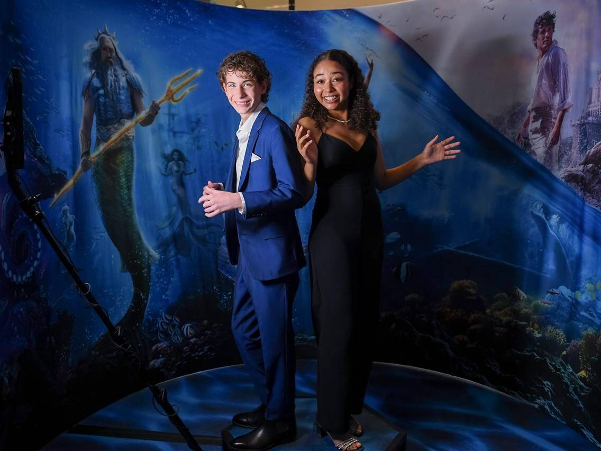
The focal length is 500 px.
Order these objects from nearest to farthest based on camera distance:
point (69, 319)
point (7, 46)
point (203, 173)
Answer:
point (7, 46)
point (69, 319)
point (203, 173)

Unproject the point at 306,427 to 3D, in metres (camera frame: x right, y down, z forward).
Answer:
(0.03, 1.08, 2.70)

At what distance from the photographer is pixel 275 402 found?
2.47m

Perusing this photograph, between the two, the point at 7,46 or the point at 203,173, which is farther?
the point at 203,173

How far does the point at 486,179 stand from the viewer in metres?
3.26

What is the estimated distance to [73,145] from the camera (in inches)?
109

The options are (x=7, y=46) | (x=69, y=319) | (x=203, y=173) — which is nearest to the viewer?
(x=7, y=46)

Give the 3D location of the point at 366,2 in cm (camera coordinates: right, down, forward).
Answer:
(50, -166, 375)

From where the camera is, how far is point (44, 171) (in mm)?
2614

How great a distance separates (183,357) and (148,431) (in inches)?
29.5

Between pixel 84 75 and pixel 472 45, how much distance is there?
2.35 meters

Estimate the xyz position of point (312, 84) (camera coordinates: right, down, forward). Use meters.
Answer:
(0.06, -0.69, 2.48)

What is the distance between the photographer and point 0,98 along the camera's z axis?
2.28 metres

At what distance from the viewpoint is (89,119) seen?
286 centimetres

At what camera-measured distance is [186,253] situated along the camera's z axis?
11.3ft

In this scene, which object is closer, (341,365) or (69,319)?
(341,365)

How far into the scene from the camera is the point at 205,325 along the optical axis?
3.60 m

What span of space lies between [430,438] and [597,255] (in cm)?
133

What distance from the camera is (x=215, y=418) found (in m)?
2.97

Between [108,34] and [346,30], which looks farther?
[346,30]

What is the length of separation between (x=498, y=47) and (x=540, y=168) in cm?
80

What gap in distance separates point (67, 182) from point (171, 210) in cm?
74

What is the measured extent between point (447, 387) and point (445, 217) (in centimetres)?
114
